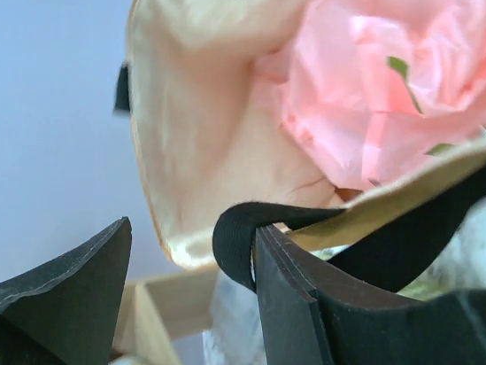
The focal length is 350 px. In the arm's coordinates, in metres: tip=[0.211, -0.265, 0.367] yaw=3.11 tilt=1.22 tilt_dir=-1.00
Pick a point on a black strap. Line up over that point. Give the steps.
Black strap: at (394, 255)
Going straight down, the gripper lands at: (219, 226)
Offset right in the image ≈ 0.030 m
Offset up in the image ≈ -0.018 m
Image right, in the arm's axes = (cos(yaw), sin(yaw)) = (cos(3.11), sin(3.11)) = (-1.000, 0.032)
Image up, in the arm's axes = (-sin(yaw), cos(yaw)) = (-0.032, -1.000)
Move = offset right × image right + offset up × image up = 0.030 × (-1.000, 0.032) + (-0.018) × (-0.032, -1.000) = (-0.029, 0.019) m
New position = tip + move = (0.211, -0.265) + (-0.029, 0.019) = (0.182, -0.246) m
Length of the move = √((-0.029)² + 0.019²) = 0.035 m
Already lined up (within 0.02 m)? 0.035 ≥ 0.02, so no
